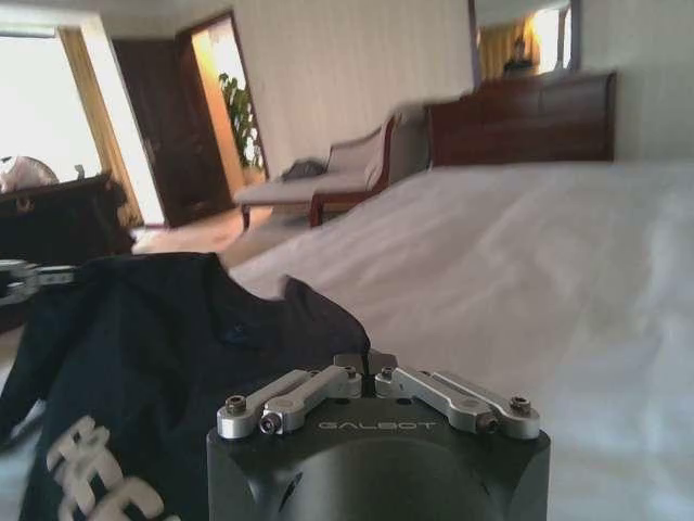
depth reading for pixel (115, 121) = 4.51 metres
spatial distance pixel (328, 18) to pixel (303, 72) = 0.51 metres
pixel (660, 52) distance to camera = 2.51 metres
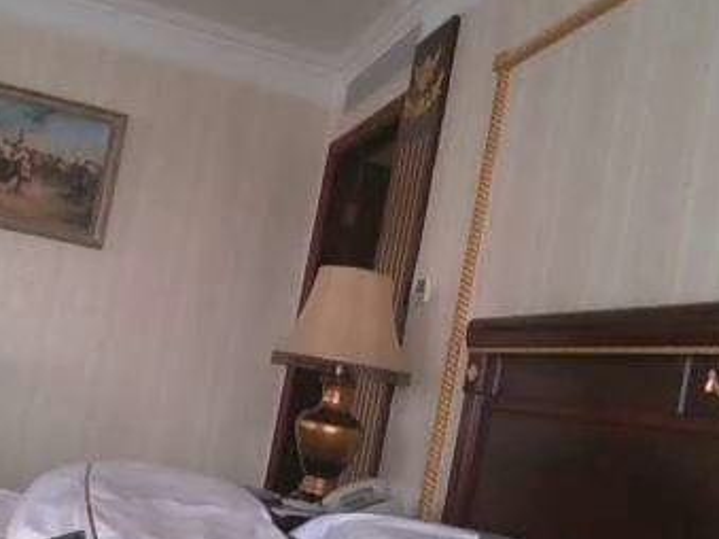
depth reading for pixel (60, 302) = 3.40 metres
spatial distance pixel (425, 81) to pixel (60, 302) = 1.72 metres
pixel (425, 81) distance to camera = 2.97 metres
